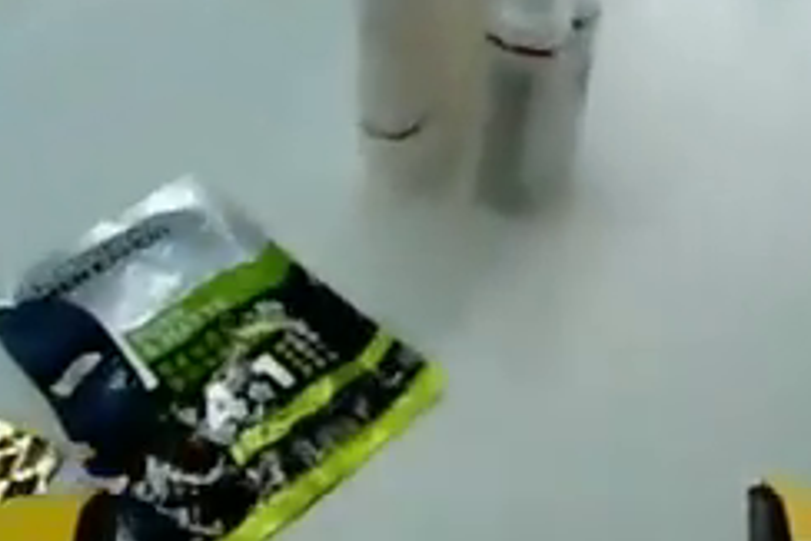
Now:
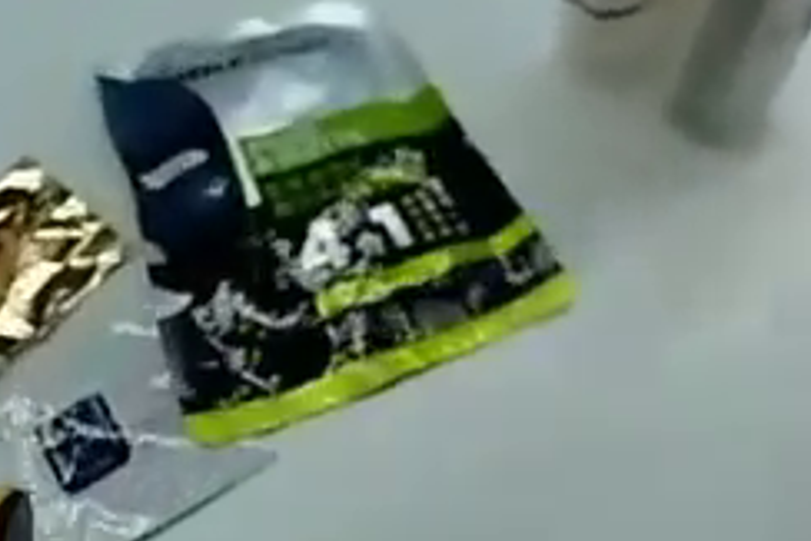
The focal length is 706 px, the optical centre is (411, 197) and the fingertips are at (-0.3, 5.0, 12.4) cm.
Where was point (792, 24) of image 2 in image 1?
[566, 91]
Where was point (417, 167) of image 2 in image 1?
[279, 315]
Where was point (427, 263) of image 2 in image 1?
[313, 394]
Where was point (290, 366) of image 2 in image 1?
[228, 510]
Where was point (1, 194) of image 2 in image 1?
out of view
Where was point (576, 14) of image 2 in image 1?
[375, 141]
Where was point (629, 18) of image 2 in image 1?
[419, 133]
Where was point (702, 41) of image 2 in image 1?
[489, 132]
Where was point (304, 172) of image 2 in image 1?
[186, 347]
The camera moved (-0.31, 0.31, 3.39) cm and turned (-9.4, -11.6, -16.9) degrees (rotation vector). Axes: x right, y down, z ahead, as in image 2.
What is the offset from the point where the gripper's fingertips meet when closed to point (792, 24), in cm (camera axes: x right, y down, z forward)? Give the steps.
Match in image 1: (566, 91)
Lens distortion: too large to triangulate
Depth ≈ 22.2 cm
Right of the camera ≈ 13.7 cm
Down from the camera ≈ -6.2 cm
From the fingertips = (right, down, depth) - fingertips = (13.7, -6.2, 22.2) - (-0.3, 5.0, 12.4) = (14.0, -11.2, 9.8) cm
If I closed now, would that point be between the fingertips? no
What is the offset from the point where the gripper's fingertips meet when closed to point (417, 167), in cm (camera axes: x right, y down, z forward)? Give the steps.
Match in image 1: (279, 315)
Lens distortion: too large to triangulate
Depth ≈ 23.1 cm
Right of the camera = (x - centre x) * depth / focal length = (417 - 411) * 23.1 / 706 = 0.2 cm
Down from the camera = (y - centre y) * depth / focal length = (167 - 197) * 23.1 / 706 = -1.0 cm
From the fingertips = (right, down, depth) - fingertips = (0.2, -1.0, 23.1) - (-0.3, 5.0, 12.4) = (0.5, -6.0, 10.7) cm
If I closed now, would that point be between the fingertips? no
